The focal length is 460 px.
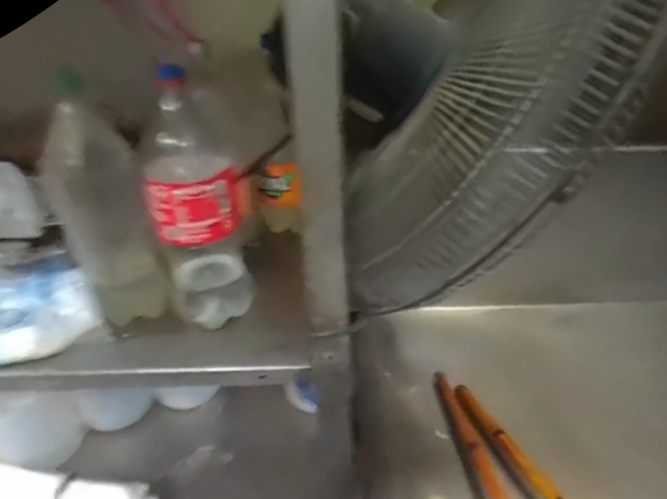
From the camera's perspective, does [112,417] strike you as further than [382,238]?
Yes

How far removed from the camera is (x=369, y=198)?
45.8 centimetres

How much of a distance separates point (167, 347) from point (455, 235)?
0.386m

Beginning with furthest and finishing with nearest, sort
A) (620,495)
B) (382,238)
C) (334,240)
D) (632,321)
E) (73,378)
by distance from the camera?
(632,321)
(620,495)
(73,378)
(382,238)
(334,240)

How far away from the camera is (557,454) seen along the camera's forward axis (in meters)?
0.824

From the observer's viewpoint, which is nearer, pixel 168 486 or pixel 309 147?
pixel 309 147

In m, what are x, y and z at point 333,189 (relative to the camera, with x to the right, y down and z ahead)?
(0.000, -0.051, 0.387)

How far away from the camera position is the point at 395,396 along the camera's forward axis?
31.90 inches

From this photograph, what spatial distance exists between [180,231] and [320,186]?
7.18 inches

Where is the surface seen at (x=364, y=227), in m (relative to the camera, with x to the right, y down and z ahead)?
(0.032, -0.022, 0.470)

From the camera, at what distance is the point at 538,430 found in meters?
0.856

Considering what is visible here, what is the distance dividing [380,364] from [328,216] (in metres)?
0.484

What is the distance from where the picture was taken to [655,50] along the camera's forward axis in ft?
1.041

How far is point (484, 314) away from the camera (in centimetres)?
93.1

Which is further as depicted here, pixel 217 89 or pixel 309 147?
pixel 217 89

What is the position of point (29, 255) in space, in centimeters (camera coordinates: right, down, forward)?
(-46.7, 0.9, 70.5)

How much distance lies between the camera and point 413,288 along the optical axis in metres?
0.505

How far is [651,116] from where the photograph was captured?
570 millimetres

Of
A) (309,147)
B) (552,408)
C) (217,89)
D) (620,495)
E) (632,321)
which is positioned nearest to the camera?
(309,147)

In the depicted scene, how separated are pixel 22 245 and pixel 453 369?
0.805 m

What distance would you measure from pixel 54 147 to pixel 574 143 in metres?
0.572

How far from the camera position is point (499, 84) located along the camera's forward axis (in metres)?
0.363

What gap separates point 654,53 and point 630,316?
2.543ft
